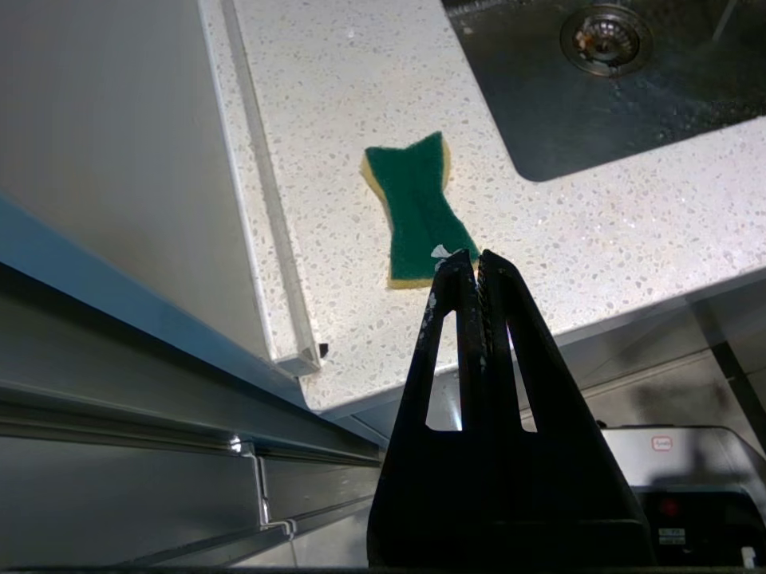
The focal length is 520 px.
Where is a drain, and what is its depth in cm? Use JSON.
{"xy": [606, 34], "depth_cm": 66.9}
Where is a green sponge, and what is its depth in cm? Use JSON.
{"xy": [403, 172], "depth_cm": 34.0}
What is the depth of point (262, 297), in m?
0.28
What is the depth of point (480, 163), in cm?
34.6
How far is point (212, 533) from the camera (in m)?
0.25
